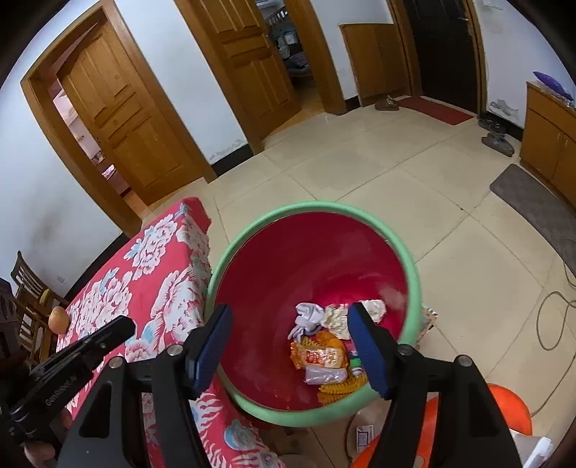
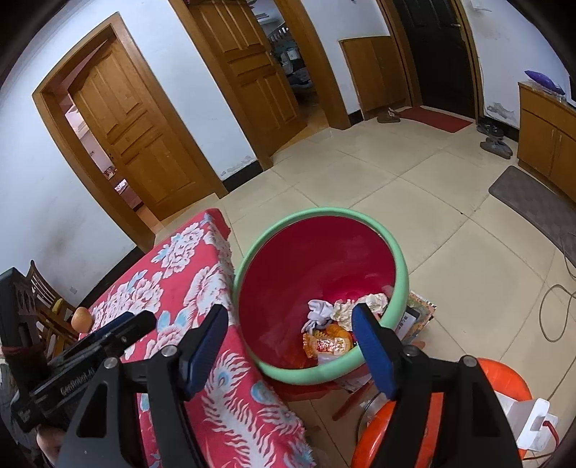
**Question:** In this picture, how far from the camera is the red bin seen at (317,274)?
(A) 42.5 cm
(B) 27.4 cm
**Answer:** A

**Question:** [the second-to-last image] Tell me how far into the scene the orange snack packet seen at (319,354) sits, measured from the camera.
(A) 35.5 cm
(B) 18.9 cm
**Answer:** A

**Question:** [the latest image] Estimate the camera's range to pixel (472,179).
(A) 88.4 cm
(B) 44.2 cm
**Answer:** A

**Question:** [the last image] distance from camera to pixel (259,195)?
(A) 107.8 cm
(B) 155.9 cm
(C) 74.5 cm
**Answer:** B

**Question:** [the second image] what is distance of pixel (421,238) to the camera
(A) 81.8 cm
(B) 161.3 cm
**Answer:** A

